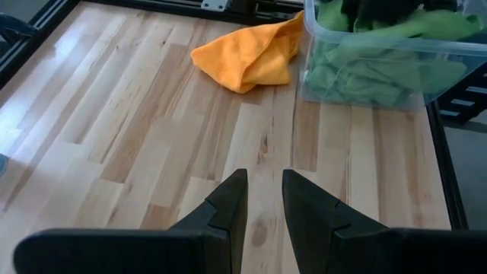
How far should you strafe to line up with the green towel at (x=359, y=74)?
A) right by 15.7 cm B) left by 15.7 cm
A)
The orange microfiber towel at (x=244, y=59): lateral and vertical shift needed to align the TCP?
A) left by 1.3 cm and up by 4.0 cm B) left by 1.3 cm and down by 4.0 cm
A)
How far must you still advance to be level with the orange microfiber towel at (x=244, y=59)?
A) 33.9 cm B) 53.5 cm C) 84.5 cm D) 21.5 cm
A)
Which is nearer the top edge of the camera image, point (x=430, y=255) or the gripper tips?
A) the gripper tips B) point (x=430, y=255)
A)
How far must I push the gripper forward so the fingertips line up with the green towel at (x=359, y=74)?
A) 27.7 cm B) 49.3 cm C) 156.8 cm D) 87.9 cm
A)
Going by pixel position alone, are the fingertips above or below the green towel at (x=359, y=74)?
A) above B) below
B)
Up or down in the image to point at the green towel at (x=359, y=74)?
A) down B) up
B)
